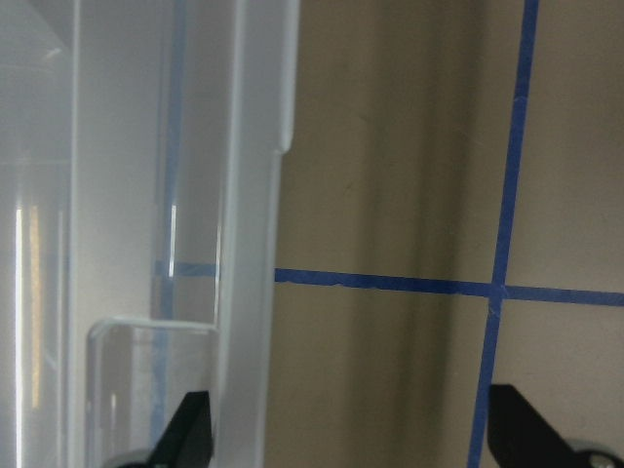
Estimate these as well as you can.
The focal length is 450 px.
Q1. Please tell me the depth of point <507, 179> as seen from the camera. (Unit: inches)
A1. ~12.5 in

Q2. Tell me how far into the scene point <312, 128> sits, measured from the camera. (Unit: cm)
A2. ~30.8 cm

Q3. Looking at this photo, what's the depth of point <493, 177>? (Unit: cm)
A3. ~31.7 cm

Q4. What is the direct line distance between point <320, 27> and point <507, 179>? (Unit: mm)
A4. ~166 mm

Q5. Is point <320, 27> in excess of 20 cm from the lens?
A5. Yes

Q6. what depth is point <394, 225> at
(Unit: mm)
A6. ~318 mm

